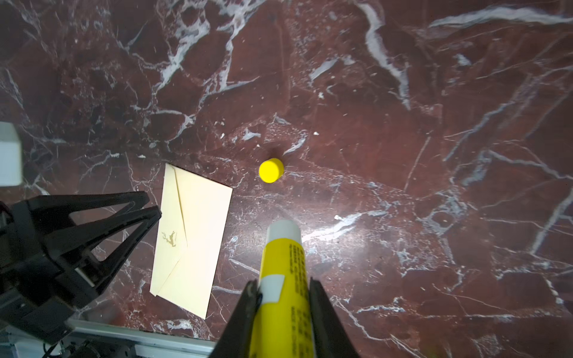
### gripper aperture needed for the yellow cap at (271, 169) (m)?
0.030 m

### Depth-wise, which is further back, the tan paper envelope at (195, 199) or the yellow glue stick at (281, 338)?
the tan paper envelope

